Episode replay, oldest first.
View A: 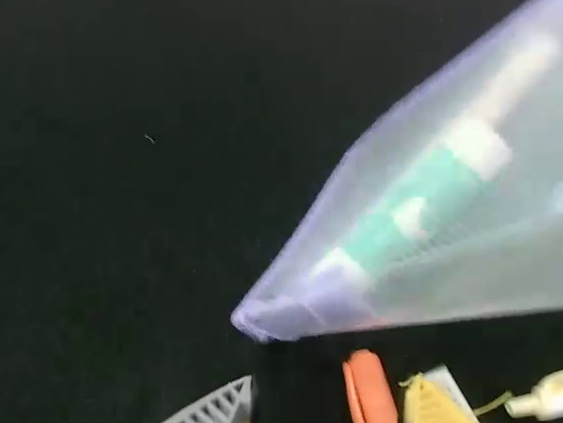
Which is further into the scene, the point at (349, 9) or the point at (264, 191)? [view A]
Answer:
The point at (349, 9).
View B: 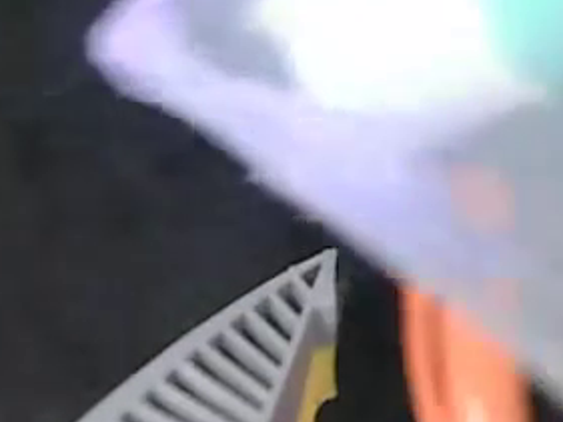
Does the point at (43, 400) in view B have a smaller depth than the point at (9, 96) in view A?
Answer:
Yep.
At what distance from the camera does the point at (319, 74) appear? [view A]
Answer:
21.5 cm.
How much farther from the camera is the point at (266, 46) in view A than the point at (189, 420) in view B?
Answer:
12.0 cm.
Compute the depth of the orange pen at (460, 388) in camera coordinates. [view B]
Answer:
12.4 cm.
